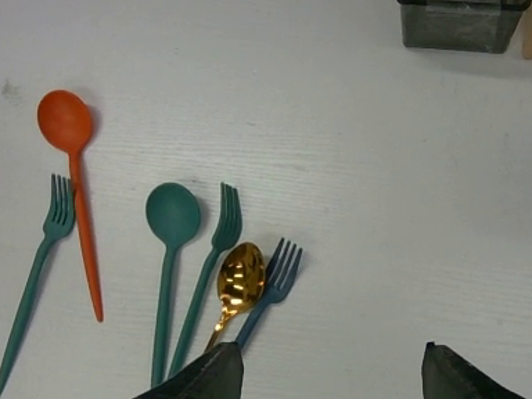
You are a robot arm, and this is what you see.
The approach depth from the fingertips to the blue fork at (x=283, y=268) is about 17.7 cm.
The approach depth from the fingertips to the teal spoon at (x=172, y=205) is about 21.2 cm.
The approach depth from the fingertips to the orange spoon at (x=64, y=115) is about 27.4 cm.
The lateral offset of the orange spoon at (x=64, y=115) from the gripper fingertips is 20.0 cm left.
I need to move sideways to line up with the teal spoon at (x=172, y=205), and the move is 11.3 cm left.
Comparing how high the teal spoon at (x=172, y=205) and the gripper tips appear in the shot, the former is higher.
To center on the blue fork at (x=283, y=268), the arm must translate left.
